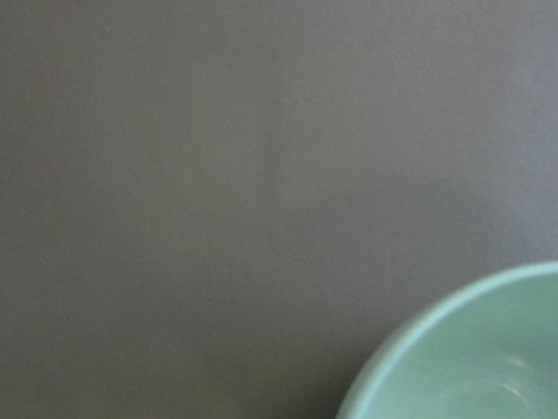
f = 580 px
**Distance of pixel (316,122) from the lens, in centimetres? Round it.**
21 centimetres

**what is distance of pixel (18,193) to the camera
(in centimetres) Round it.**
19 centimetres

**Work out how far pixel (109,16) is from pixel (316,122). (in centimetres) Round it.**
8 centimetres

